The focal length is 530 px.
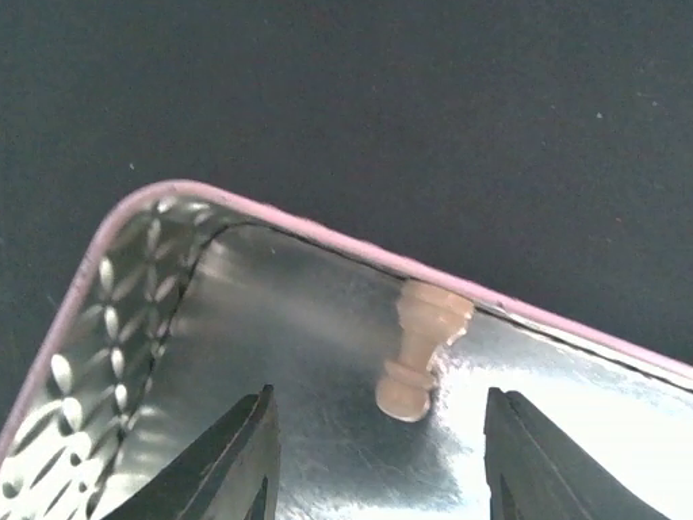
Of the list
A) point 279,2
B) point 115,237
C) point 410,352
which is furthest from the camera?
point 279,2

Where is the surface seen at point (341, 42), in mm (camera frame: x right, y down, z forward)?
(-1, -56, 135)

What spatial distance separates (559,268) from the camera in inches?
4.97

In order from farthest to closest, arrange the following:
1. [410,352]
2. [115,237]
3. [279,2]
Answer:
[279,2]
[410,352]
[115,237]

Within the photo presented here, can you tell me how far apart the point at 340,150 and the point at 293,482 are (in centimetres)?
8.1

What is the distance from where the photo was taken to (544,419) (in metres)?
0.078

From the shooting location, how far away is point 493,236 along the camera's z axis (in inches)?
5.04

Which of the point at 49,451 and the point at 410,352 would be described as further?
the point at 410,352

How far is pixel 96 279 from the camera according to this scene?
8.5cm

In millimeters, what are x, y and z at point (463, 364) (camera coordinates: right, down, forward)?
(28, 25, 127)

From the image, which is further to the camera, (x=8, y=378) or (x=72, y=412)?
(x=8, y=378)

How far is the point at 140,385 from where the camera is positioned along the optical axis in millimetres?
124

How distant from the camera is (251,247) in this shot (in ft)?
0.430

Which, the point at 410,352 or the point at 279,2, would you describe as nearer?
the point at 410,352

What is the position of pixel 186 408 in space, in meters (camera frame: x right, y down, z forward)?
(-0.038, 0.035, 0.129)

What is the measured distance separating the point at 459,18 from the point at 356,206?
5.6 cm

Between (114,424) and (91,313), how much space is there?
41 millimetres

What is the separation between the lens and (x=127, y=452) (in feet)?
0.420

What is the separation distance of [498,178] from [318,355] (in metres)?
0.062

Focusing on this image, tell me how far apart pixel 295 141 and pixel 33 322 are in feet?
0.260

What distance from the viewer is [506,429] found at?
0.080 meters

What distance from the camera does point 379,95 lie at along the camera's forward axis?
0.133 m

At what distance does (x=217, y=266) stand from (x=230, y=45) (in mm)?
58
